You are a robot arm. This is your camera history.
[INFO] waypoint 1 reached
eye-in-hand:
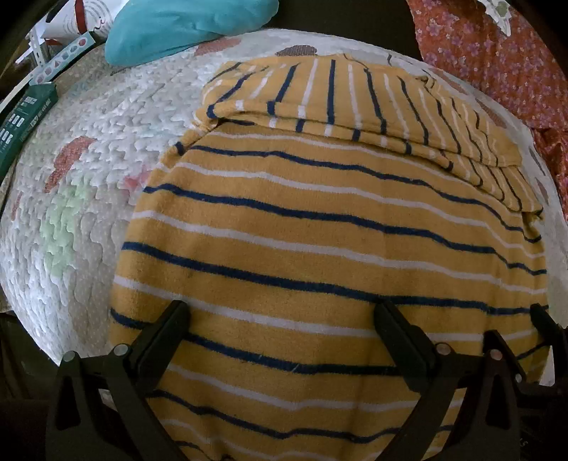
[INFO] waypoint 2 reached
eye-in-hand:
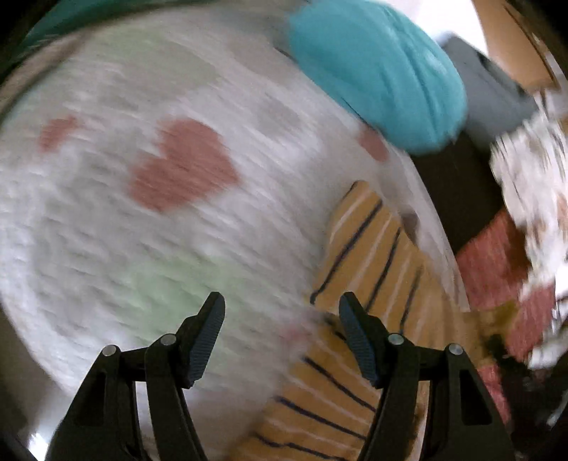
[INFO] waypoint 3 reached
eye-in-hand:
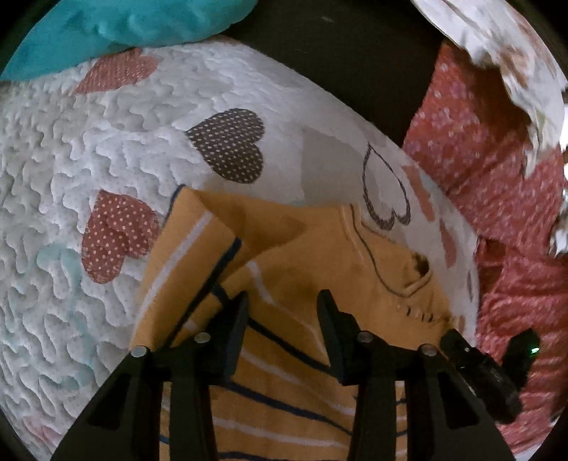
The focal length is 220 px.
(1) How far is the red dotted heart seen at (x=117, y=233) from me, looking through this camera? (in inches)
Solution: approx. 4.2 inches
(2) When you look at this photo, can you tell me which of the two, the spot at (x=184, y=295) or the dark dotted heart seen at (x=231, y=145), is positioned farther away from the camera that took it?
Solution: the dark dotted heart seen at (x=231, y=145)
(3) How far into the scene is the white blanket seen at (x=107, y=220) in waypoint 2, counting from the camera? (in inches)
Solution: approx. 4.2 inches
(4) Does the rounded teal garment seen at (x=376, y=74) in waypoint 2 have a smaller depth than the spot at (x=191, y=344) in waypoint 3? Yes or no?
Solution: no
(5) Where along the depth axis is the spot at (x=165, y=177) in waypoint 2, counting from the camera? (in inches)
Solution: approx. 5.3 inches
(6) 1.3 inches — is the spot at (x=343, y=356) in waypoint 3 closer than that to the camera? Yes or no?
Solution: no
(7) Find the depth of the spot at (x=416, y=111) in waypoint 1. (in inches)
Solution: approx. 6.0 inches
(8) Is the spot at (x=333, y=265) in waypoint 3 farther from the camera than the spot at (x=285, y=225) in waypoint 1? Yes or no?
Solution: yes
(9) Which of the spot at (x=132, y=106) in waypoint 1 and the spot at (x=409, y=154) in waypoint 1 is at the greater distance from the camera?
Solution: the spot at (x=132, y=106) in waypoint 1
